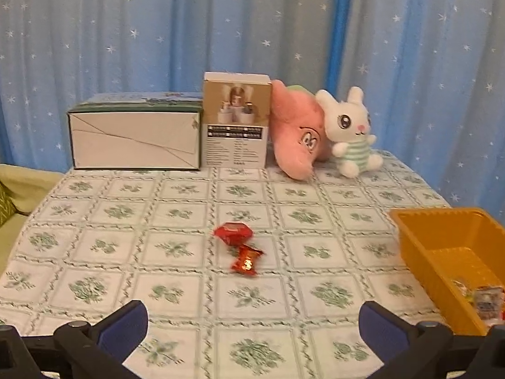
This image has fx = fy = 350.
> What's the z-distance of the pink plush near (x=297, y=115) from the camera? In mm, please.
around 699mm
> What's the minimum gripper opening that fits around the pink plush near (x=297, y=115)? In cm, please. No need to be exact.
around 12cm
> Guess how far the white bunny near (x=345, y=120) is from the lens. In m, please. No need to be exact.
around 0.67m
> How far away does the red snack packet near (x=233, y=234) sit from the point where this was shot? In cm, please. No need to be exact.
around 46cm
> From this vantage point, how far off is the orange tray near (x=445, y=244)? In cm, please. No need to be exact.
around 52cm
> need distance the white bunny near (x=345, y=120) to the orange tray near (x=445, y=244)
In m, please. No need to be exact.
around 0.32m
